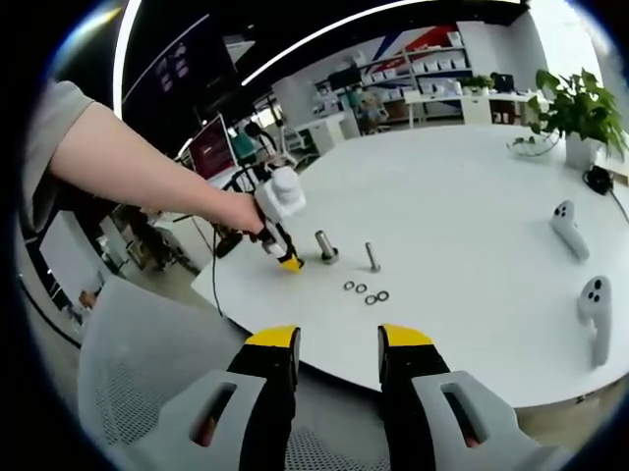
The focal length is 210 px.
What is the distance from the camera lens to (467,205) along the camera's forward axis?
38.2 centimetres

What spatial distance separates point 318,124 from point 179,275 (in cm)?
343.5

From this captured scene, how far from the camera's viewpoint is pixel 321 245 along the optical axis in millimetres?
387

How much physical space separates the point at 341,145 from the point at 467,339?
3.908 feet

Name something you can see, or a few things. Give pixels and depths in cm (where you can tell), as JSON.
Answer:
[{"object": "mesh chair", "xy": [147, 363]}, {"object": "stud", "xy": [325, 246], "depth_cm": 38.7}, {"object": "potted plant", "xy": [580, 109]}]

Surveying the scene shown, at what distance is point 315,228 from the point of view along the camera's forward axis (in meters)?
0.532

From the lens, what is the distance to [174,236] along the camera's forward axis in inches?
68.50

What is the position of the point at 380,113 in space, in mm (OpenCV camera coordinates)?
(1189, -2912, 4243)

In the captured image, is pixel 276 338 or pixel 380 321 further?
pixel 380 321

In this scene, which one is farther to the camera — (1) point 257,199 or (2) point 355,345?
(1) point 257,199

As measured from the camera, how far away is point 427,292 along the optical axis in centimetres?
27.7

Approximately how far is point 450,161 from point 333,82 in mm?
3888

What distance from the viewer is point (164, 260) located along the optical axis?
10.285 feet

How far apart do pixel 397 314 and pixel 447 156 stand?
0.587 meters

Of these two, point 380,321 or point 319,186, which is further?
point 319,186

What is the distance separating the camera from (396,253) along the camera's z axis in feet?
1.188

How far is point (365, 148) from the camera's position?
0.956 meters

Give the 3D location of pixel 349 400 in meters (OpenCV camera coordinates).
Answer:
(0.023, 0.205, 0.197)
